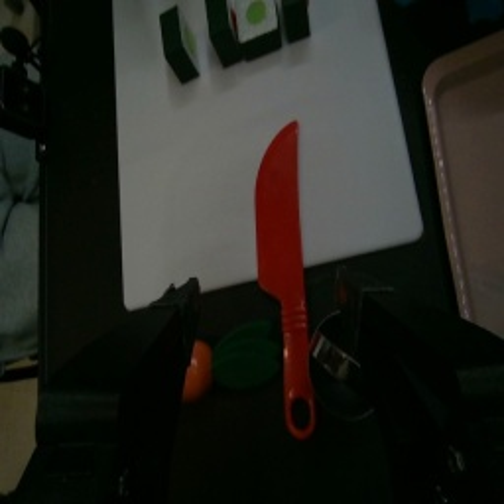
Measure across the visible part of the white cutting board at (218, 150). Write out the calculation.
Actual span ≈ 27.2 cm
Endpoints: (118, 154), (403, 143)
Apparent span = √((403 − 118)² + (154 − 143)²) = 285 px
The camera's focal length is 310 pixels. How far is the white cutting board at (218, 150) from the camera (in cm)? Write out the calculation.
Distance from the camera = focal length × actual span ÷ apparent span = 310 × 27.2 ÷ 285 = 29.6 cm
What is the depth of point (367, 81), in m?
0.264
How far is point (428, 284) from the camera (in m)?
0.232
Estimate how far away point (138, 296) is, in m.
0.296
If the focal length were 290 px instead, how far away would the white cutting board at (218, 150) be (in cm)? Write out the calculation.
Distance from the camera = focal length × actual span ÷ apparent span = 290 × 27.2 ÷ 285 = 27.7 cm
